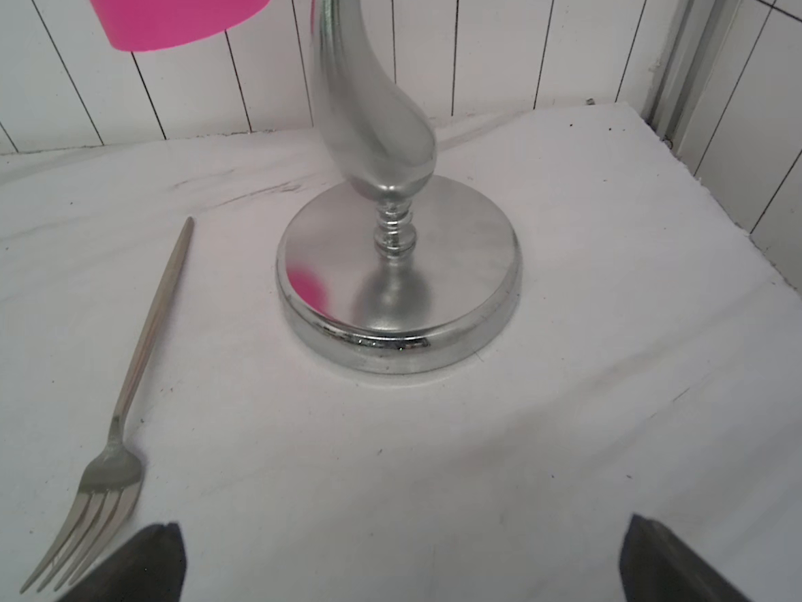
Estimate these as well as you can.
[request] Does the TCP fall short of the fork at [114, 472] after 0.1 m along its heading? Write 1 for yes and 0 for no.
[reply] 0
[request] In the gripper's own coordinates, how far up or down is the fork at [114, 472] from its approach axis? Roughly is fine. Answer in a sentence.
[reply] For the arm to point straight at the fork at [114, 472], its up/down shift in gripper coordinates is 0.07 m down.
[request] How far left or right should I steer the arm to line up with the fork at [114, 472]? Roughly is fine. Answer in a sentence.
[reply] Seen from the wrist camera, the fork at [114, 472] is offset from the fingertips by 0.13 m to the left.
